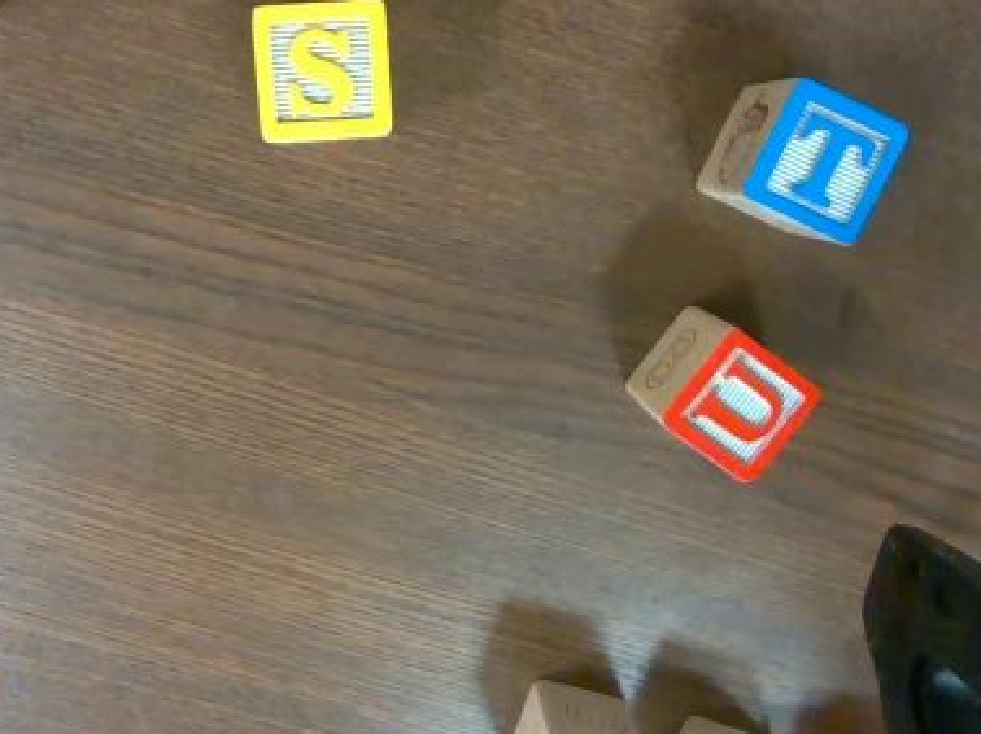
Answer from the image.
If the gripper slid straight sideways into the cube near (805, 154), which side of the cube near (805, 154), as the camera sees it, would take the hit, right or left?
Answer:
Left.
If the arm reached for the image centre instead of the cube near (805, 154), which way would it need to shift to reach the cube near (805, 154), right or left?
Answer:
Right.
